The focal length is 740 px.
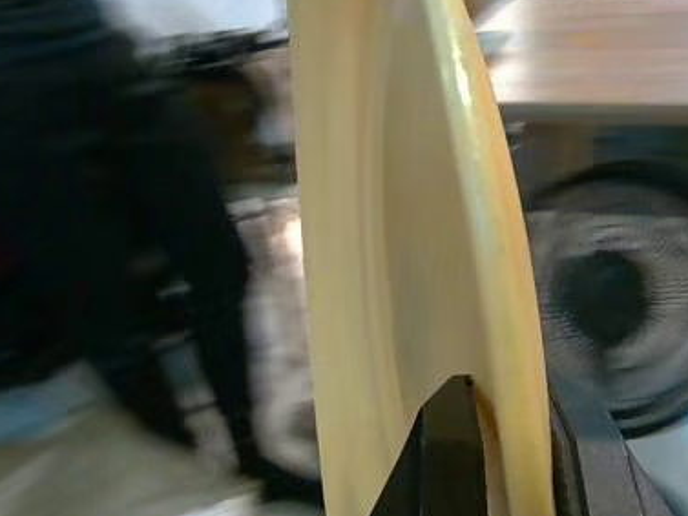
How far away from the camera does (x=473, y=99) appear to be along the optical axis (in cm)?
7.3

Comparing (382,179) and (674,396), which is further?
(674,396)

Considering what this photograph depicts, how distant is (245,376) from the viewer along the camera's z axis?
42.68 inches

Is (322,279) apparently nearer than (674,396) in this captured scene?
Yes

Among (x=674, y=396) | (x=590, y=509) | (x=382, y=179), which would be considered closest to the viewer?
(x=590, y=509)

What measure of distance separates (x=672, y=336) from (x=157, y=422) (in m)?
0.674

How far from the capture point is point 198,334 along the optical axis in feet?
3.370

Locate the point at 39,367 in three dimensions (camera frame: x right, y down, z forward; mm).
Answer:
(-407, 149, 1030)

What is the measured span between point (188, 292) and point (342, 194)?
0.828 m

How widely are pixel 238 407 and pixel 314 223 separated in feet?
3.065

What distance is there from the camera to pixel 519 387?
7.4 centimetres

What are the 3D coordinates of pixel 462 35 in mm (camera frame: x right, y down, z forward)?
(12, -22, 75)

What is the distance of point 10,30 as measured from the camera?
2.903 ft

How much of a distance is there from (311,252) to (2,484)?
722 millimetres

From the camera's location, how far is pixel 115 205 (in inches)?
36.76

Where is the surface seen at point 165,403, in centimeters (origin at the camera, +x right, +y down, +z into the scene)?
(-23.7, 19.6, 100.6)

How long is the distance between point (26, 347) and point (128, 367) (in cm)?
16.6

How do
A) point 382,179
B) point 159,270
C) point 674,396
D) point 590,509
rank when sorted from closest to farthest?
point 590,509, point 382,179, point 674,396, point 159,270

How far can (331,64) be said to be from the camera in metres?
0.178

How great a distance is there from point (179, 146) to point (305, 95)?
784 millimetres

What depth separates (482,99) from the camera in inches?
2.90

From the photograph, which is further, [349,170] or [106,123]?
[106,123]

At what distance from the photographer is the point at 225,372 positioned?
106.7 cm
